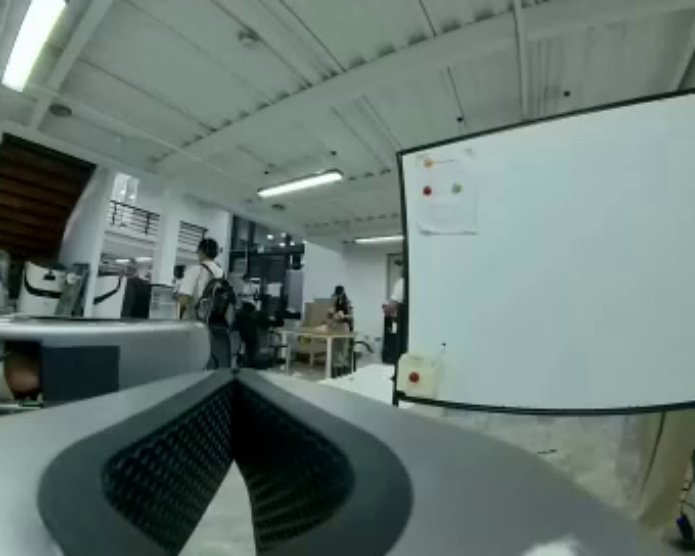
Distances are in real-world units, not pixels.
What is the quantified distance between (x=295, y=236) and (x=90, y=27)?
128.10 inches

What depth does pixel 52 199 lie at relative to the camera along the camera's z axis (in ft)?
8.235

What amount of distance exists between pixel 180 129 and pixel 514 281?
117.02 inches

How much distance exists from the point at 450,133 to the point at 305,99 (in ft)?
4.963

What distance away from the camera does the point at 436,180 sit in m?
1.023

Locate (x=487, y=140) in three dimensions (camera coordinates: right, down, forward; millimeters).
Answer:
(471, -420, 955)

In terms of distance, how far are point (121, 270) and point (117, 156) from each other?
4.553ft

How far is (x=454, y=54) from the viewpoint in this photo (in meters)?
1.658

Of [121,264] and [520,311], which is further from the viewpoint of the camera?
[121,264]

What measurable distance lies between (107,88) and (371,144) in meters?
2.551

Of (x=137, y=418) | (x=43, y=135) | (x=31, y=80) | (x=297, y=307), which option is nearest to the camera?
(x=137, y=418)

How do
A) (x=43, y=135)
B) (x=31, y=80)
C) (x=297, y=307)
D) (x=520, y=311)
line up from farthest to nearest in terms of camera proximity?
(x=297, y=307) → (x=43, y=135) → (x=31, y=80) → (x=520, y=311)

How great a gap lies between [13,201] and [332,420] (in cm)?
438.7

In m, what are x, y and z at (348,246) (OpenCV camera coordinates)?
(0.023, -0.460, 4.601)

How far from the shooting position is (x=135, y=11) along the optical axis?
1.116 m

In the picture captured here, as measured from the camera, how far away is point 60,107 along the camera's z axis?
1632 mm

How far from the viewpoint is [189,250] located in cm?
339.4

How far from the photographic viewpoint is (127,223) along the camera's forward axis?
2994mm

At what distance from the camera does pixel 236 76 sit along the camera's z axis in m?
1.885

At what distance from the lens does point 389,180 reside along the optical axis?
3.764 m

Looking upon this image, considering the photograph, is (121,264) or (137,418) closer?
(137,418)

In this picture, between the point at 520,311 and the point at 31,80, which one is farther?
the point at 31,80

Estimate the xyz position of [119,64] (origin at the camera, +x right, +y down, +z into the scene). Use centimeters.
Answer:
(-156.3, -156.4, 147.8)
